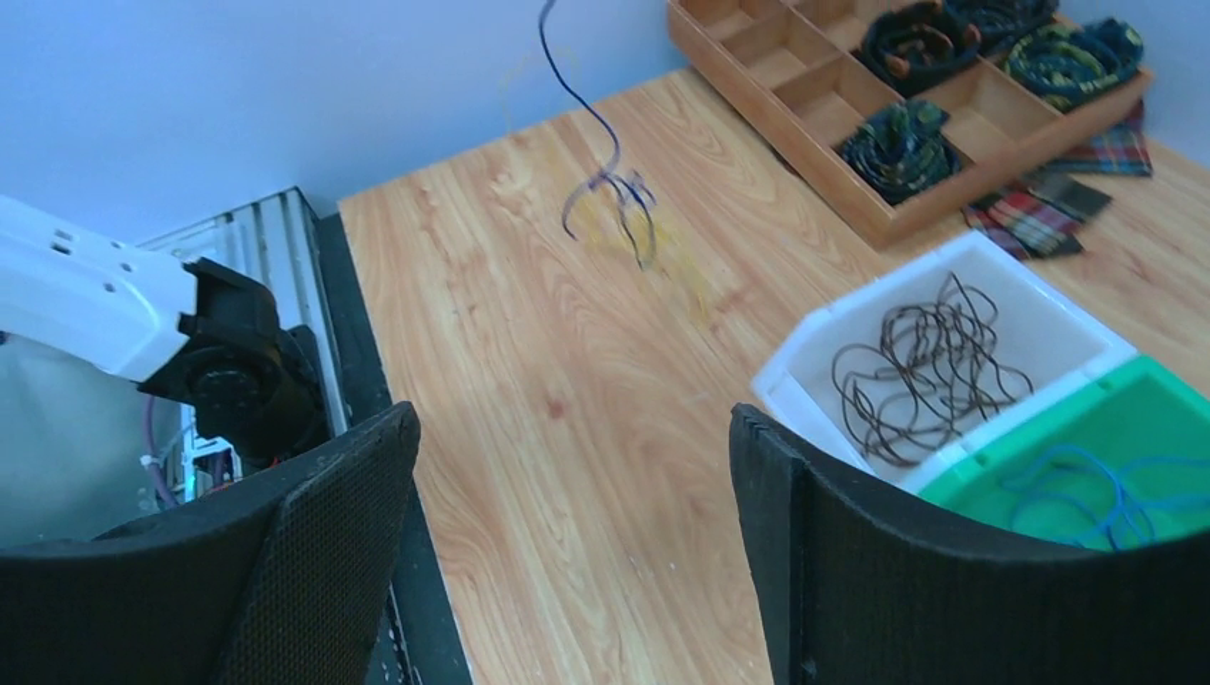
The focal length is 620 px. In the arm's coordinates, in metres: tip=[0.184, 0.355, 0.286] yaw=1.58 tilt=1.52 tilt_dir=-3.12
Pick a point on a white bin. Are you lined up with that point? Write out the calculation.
White bin: pixel (1056, 343)
Spot straight below the gripper: (639, 649)
Gap right in the image ≈ 0.271 m
Gap up in the image ≈ 0.157 m
Image right, in the arm's axes = (cos(yaw), sin(yaw)) = (cos(1.58), sin(1.58)) = (-0.009, 1.000)
Image up, in the arm's axes = (-sin(yaw), cos(yaw)) = (-1.000, -0.009)
Move = gap right × image right + gap up × image up = 0.271 × (-0.009, 1.000) + 0.157 × (-1.000, -0.009) = (-0.159, 0.270) m
Target = tip + move = (0.184, 0.355) + (-0.159, 0.270) = (0.025, 0.625) m
Length of the move = √((-0.159)² + 0.270²) = 0.313 m
Lined up (within 0.02 m)? 0.313 ≥ 0.02, so no
